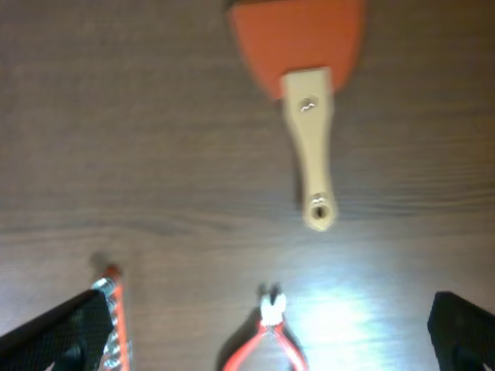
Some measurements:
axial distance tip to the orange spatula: 20.9 cm
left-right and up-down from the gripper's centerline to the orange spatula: 2.3 cm to the right and 7.0 cm up
